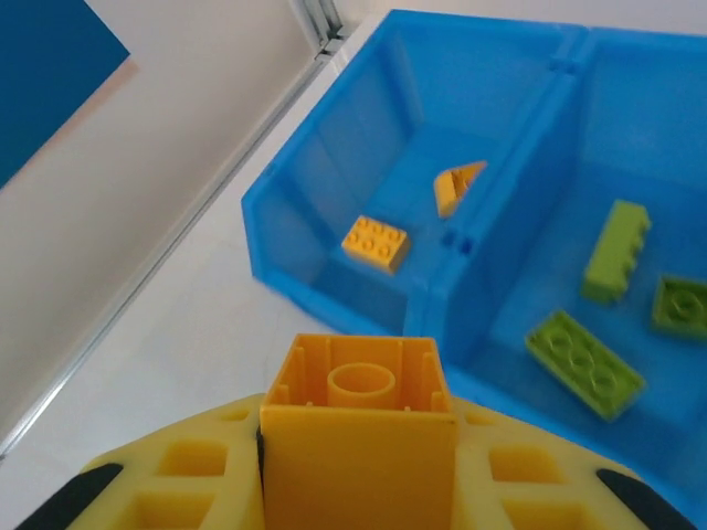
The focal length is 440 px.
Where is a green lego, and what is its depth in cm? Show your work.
Pixel: (566, 348)
Endpoints: (565, 385), (600, 343)
Size in pixels = √((600 - 565)² + (385 - 343)²) = 55 px
Physical size ≈ 3.3 cm
Depth = focal length × physical size / size in pixels = 440 × 3.3 / 55 = 26.4 cm
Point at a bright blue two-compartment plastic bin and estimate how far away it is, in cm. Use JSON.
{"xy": [586, 118], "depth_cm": 30.5}
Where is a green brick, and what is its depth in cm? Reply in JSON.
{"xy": [681, 298], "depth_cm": 26.5}
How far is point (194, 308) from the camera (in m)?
0.417
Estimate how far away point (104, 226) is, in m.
0.482
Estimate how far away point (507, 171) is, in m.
0.242
